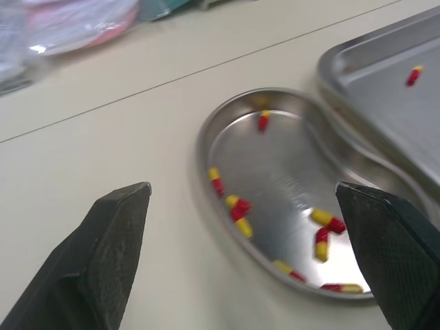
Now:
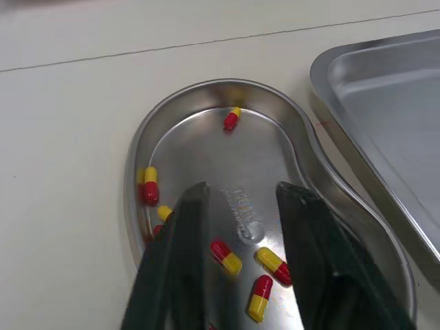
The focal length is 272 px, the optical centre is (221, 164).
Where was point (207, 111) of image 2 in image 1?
[243, 118]
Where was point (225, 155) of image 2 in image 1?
[265, 149]
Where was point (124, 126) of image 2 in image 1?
[179, 142]
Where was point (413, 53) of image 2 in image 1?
[397, 39]
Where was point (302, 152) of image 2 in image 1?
[326, 135]
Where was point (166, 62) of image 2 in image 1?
[196, 86]
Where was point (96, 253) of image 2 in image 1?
[192, 237]
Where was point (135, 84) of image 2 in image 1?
[176, 109]
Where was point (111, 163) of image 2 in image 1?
[179, 172]
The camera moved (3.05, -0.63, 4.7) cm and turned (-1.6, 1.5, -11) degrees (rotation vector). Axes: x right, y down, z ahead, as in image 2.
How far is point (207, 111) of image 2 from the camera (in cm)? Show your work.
Same point in image 1: (243, 118)
Lens distortion: small
Without the rotation = (243, 118) rotated by (1.6, -1.5, 11) degrees = (245, 115)
Parallax in x = 245 - 207 = 38 px
Pixels from centre = 245 - 221 = 24 px
Depth = (focal length * move right - pixels from centre * move ahead) / parallax = (272 * 3.05 - 24 * 4.7) / 38 = (829.6 - 112.8) / 38 = 716.8 / 38 = 18.9 cm
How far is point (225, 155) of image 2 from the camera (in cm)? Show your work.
Same point in image 1: (265, 149)
Lens distortion: small
Without the rotation = (265, 149) rotated by (1.6, -1.5, 11) degrees = (261, 149)
Parallax in x = 261 - 225 = 36 px
Pixels from centre = 261 - 221 = 40 px
Depth = (focal length * move right - pixels from centre * move ahead) / parallax = (272 * 3.05 - 40 * 4.7) / 36 = (829.6 - 188) / 36 = 641.6 / 36 = 17.8 cm
